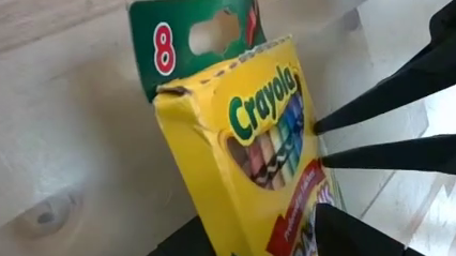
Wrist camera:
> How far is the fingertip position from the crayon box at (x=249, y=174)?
The separation between the fingertips and the crayon box at (x=249, y=174) measures 3.0 centimeters.
